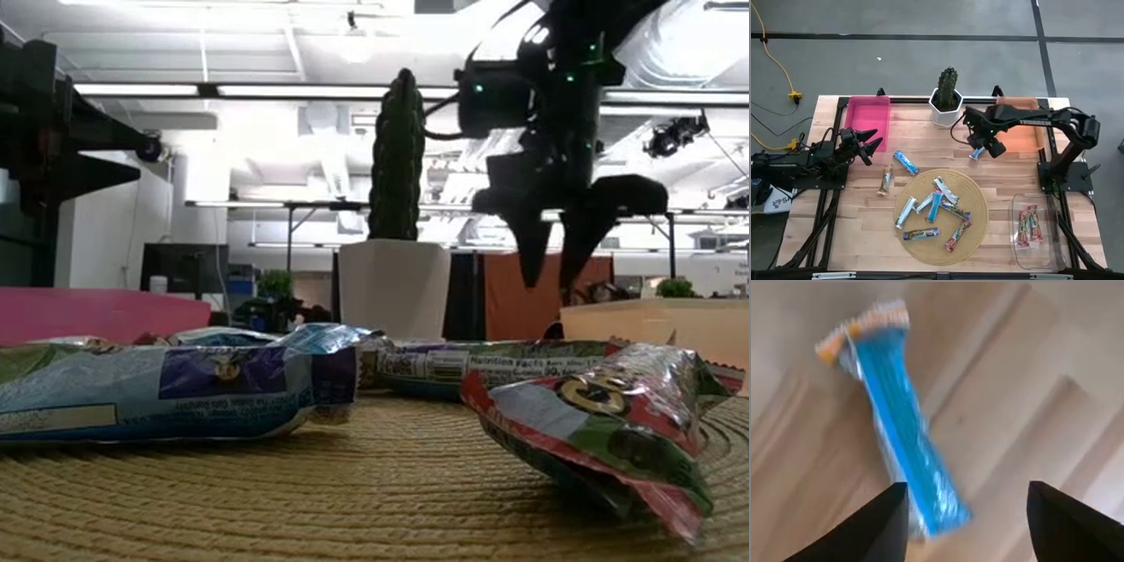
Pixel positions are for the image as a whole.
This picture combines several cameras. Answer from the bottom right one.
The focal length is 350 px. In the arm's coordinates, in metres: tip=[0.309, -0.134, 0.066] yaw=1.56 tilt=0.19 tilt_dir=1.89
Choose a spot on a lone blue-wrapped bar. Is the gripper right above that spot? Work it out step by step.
Lone blue-wrapped bar: at (903, 460)
Spot straight below the gripper: (934, 438)
Offset right in the image ≈ -0.016 m
Offset up in the image ≈ -0.008 m
Image right, in the arm's axes = (cos(yaw), sin(yaw)) = (cos(1.56), sin(1.56)) = (0.011, 1.000)
Image up, in the arm's axes = (-sin(yaw), cos(yaw)) = (-1.000, 0.011)
Move = offset right · image right + offset up · image up = -0.016 · (0.011, 1.000) + (-0.008) · (-1.000, 0.011) = (0.008, -0.016) m
Target = tip + move = (0.309, -0.134) + (0.008, -0.016) = (0.317, -0.150) m
Distance to move = √(0.008² + (-0.016)²) = 0.018 m
Lined up (within 0.02 m)? 0.018 < 0.02, so yes
